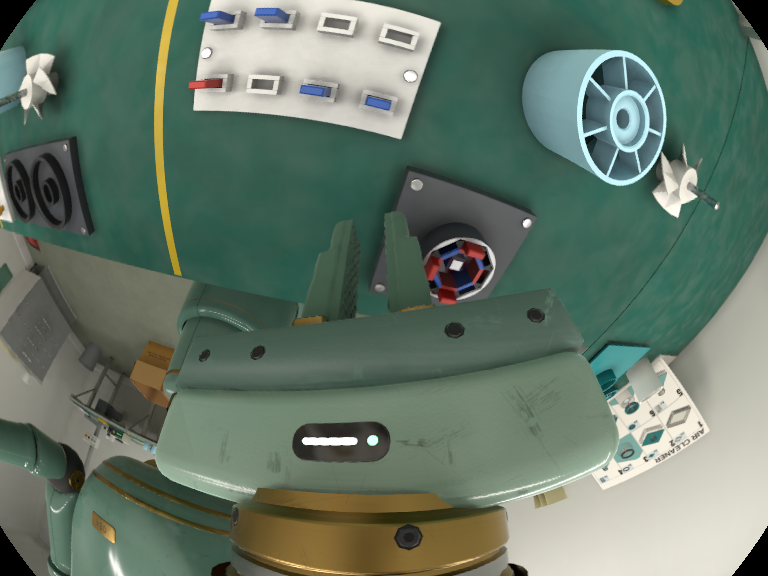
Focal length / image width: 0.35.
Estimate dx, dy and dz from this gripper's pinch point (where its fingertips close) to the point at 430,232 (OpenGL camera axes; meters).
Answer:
(0.041, 0.009, -0.046)

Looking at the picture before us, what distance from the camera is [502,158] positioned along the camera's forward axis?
171mm

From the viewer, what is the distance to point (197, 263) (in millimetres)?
224

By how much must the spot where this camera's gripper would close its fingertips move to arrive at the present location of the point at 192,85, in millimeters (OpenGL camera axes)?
(-103, 85, 52)

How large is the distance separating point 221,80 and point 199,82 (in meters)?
0.02

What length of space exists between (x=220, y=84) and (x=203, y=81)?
0.02 meters

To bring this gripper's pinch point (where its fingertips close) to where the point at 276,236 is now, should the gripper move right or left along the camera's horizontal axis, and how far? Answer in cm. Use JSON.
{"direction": "left", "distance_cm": 8.2}

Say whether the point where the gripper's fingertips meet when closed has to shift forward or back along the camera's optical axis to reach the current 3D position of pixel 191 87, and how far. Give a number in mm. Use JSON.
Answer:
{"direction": "back", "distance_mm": 51}

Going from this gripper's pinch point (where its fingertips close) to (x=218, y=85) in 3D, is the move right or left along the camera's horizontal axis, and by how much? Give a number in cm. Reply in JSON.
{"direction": "left", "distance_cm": 9.5}

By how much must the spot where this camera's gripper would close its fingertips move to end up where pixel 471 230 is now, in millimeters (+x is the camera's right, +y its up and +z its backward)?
(69, 10, -36)

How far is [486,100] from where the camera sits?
0.14 m

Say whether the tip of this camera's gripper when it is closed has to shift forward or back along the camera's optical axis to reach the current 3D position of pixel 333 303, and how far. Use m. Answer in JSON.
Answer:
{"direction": "back", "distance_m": 0.054}

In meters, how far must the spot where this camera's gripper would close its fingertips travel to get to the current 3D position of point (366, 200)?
0.06

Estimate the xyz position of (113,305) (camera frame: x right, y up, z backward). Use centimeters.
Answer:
(-210.8, -13.6, -137.0)

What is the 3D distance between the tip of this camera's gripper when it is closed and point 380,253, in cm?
6.2

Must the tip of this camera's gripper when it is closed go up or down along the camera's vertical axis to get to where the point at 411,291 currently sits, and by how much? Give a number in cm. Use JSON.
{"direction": "down", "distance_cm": 3.3}

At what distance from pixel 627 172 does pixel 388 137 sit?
16.4 centimetres

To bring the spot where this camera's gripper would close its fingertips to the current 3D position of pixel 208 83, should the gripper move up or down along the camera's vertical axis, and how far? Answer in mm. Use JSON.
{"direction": "up", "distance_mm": 86}

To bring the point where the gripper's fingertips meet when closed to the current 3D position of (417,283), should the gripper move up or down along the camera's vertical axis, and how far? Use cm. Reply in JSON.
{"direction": "down", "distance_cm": 3.0}

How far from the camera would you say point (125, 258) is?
0.695 feet
